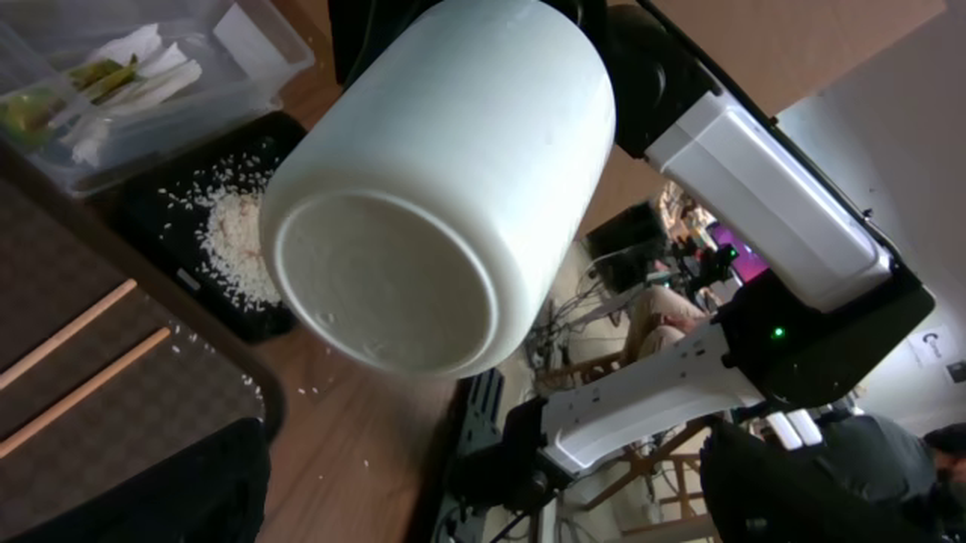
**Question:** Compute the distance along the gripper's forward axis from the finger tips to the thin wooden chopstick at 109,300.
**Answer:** That'd be 26.1 centimetres.

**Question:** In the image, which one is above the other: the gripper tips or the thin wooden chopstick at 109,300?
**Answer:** In the image, the thin wooden chopstick at 109,300 is above the gripper tips.

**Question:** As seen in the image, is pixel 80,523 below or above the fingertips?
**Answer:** In the image, pixel 80,523 is below the fingertips.

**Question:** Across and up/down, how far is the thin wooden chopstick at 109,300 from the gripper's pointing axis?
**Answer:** Move the gripper 29.7 centimetres left and 11.6 centimetres down.

